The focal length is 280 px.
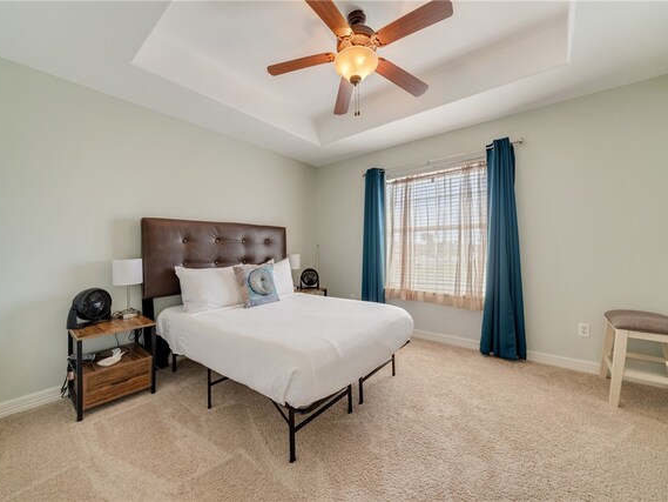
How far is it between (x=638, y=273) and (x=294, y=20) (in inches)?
133

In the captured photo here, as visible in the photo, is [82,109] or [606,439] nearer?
[606,439]

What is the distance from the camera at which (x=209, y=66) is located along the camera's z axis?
2.44m

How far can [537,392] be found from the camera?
223cm

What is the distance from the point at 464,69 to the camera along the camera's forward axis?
247 centimetres

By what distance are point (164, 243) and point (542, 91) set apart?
12.0 ft

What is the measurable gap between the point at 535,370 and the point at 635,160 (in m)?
1.98

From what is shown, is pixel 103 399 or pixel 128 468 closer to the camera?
pixel 128 468

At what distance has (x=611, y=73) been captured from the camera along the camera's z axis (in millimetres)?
2234

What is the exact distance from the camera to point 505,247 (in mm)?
2842

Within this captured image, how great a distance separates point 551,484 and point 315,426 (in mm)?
1259

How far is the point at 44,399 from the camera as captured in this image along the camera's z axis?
206 cm

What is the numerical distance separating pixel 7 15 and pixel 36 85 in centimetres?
56

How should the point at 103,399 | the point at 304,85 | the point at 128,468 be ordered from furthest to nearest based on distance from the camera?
the point at 304,85
the point at 103,399
the point at 128,468

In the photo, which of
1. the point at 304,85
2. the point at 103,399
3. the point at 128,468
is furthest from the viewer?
the point at 304,85

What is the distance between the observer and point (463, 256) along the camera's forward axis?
3.20m

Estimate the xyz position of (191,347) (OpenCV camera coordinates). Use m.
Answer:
(-1.05, 0.71, 2.04)

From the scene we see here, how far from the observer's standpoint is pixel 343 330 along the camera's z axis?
1.81m

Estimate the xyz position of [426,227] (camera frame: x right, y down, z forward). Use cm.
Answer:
(114, -29, 347)

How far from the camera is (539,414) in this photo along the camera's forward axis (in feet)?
6.37

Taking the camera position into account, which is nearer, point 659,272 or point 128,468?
point 128,468

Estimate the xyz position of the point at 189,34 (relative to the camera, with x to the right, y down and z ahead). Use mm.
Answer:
(-1097, -1638, 2099)

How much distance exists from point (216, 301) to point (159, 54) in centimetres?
202
